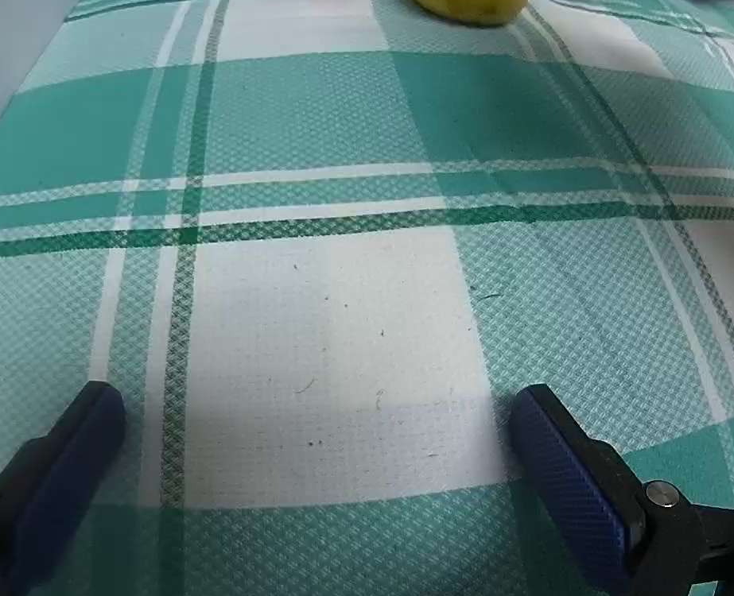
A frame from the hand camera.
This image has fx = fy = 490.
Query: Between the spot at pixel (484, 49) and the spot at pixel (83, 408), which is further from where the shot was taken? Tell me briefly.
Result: It's the spot at pixel (484, 49).
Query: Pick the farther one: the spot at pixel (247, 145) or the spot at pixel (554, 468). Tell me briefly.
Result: My answer is the spot at pixel (247, 145).
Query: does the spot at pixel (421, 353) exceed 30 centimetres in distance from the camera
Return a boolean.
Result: False
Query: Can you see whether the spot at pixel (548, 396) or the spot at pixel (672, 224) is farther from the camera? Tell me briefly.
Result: It's the spot at pixel (672, 224).
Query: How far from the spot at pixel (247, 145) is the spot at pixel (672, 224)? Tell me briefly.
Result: That's roughly 15.8 centimetres.
